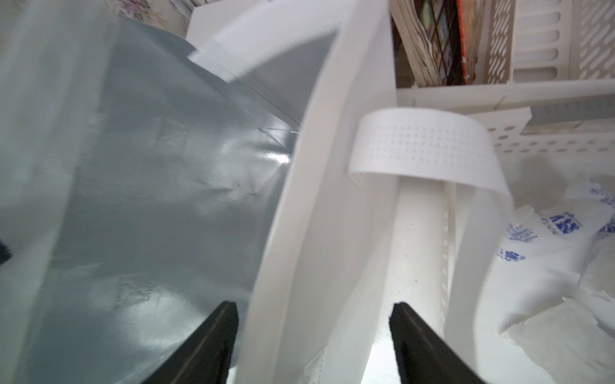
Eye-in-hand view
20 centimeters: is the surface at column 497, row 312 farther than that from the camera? Yep.
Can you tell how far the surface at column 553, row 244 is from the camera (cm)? About 20.1 centimeters.
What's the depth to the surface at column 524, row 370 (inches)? 8.8 inches or so.
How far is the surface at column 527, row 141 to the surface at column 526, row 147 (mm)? Around 11 millimeters, point to point.
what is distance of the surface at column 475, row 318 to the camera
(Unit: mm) Its depth is about 244 millimeters.
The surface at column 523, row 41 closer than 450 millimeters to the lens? Yep.
